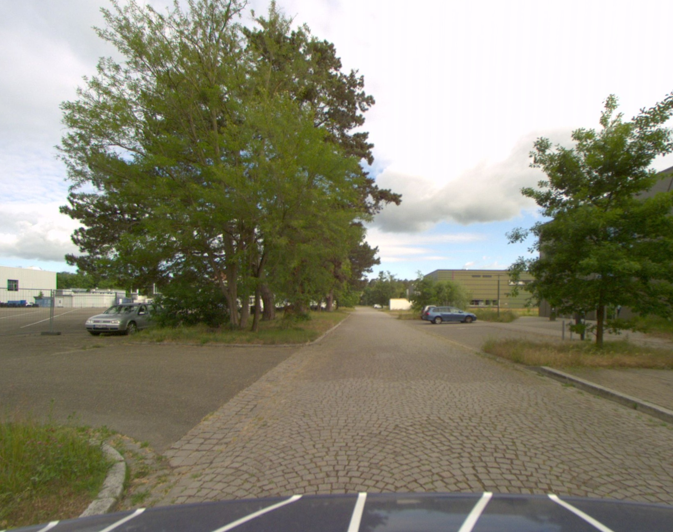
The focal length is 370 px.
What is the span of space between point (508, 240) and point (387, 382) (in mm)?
6240

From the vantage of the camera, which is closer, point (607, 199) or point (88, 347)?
point (607, 199)

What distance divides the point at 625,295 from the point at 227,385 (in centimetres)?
1169

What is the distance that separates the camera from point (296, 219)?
473 inches

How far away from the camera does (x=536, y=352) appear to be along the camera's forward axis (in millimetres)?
9991

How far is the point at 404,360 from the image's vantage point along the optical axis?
10.4m

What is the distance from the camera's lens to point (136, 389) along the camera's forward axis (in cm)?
719

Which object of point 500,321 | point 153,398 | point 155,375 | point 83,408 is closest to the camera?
point 83,408

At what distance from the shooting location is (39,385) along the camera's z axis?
747cm

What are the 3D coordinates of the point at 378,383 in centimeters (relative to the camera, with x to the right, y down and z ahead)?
(89, 244, 739)

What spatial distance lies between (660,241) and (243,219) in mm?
12629

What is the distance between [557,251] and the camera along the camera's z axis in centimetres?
1006

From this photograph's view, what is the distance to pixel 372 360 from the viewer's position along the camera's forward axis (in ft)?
34.7

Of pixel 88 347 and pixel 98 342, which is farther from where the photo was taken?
pixel 98 342

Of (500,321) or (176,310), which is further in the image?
(500,321)

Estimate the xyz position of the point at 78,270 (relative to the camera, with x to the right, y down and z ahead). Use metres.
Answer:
(-13.79, 0.37, 21.17)

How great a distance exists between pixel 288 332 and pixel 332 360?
6483 millimetres

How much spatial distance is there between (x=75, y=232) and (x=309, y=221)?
14.8 m

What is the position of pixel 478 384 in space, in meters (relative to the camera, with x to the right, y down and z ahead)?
(3.01, 2.48, 7.34)

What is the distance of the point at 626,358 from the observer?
908 cm

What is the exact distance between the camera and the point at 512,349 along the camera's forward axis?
10857mm

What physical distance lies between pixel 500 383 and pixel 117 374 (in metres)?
8.47

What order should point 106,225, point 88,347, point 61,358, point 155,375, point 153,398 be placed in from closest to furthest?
point 153,398 < point 155,375 < point 61,358 < point 88,347 < point 106,225
